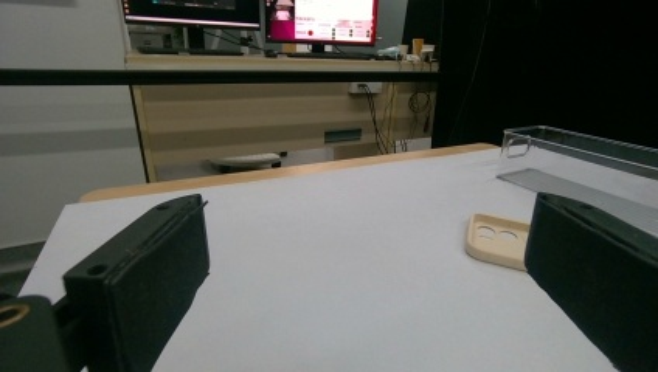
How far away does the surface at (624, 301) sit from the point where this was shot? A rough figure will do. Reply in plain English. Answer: Roughly 6cm.
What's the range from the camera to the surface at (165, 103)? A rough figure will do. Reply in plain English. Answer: It's 133cm away.
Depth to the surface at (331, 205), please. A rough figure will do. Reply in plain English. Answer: Roughly 41cm from the viewpoint.
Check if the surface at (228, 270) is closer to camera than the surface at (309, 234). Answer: yes
